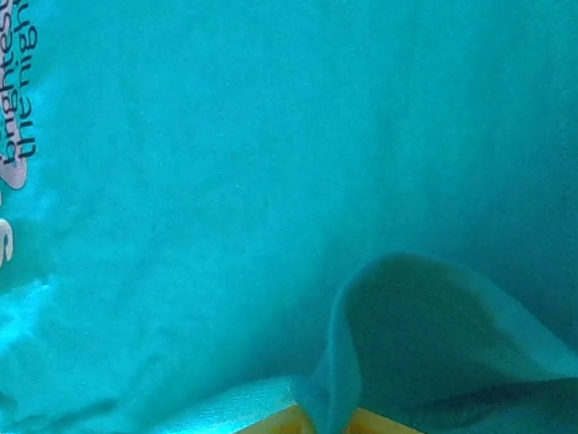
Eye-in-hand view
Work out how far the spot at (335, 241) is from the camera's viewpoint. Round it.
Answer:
roughly 17 cm
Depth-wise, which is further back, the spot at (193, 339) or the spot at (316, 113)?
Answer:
the spot at (193, 339)
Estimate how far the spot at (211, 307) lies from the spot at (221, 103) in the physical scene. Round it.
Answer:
roughly 8 cm
